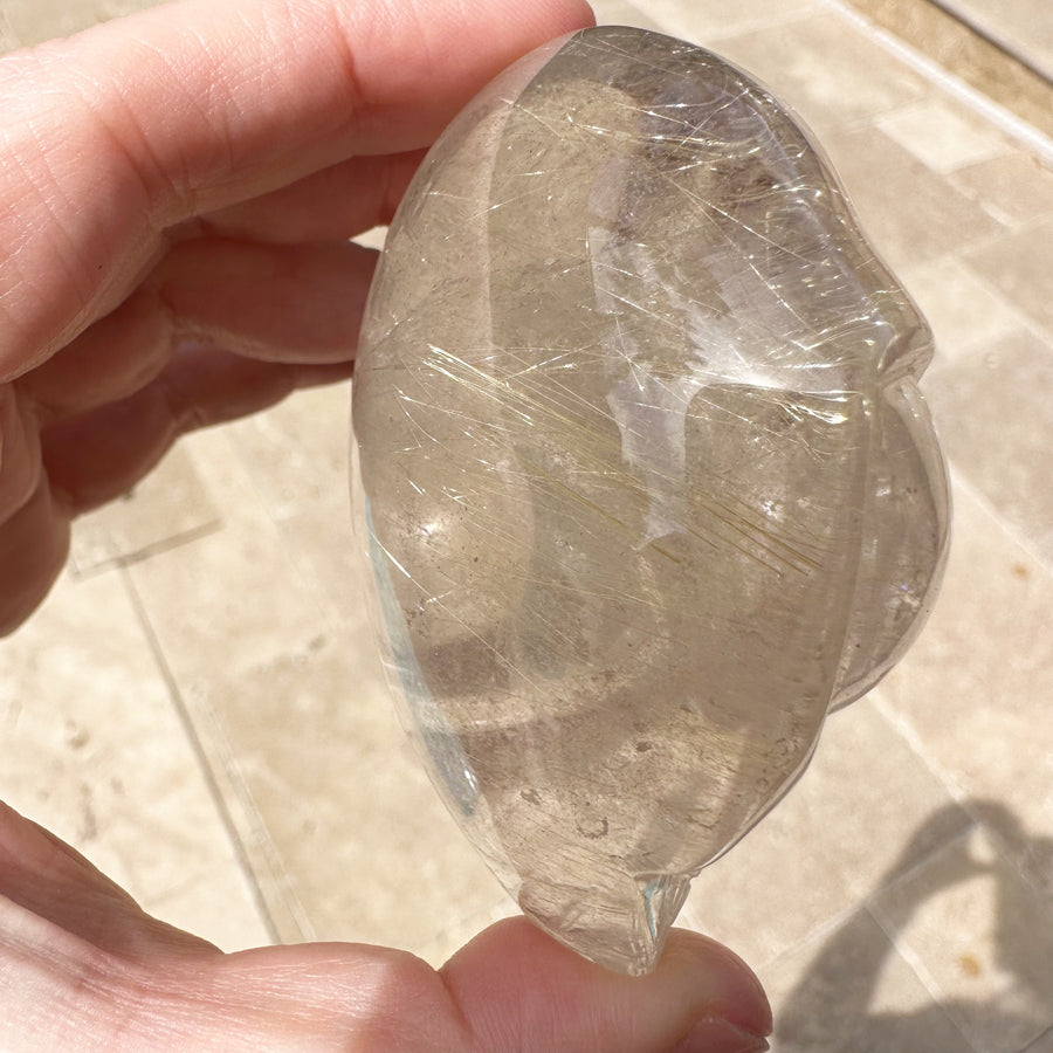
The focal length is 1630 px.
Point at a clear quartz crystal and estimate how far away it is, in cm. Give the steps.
Location: (634, 475)
Endpoints: (627, 967), (641, 33)
Size in pixels = √((641 - 627)² + (967 - 33)²) = 934 px
Real size ≈ 8.3 cm
Distance = focal length × real size / size in pixels = 1630 × 8.3 / 934 = 14.5 cm
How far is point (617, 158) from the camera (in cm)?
14.6
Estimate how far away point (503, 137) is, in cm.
15.1
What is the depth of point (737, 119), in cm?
14.7
